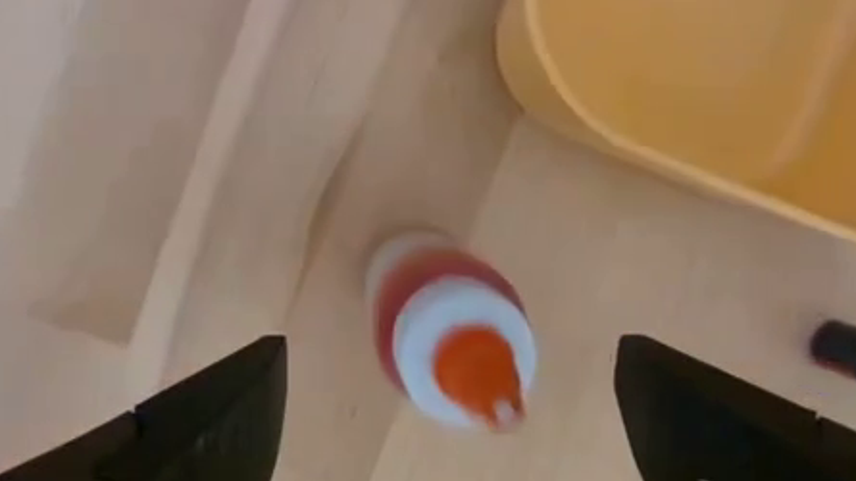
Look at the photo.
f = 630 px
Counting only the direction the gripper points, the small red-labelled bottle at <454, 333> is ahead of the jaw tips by 0.9 cm.
